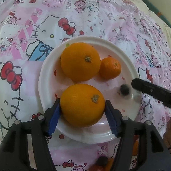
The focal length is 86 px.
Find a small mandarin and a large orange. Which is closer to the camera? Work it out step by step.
Small mandarin: pixel (110, 68), depth ≈ 14.4 cm
Large orange: pixel (82, 105), depth ≈ 8.9 cm
Compare the depths: 8.9 < 14.4
Closer: large orange
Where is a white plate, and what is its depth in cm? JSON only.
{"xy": [49, 72], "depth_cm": 12.1}
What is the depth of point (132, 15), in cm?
28.7
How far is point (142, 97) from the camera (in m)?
0.18
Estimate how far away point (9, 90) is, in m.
0.09
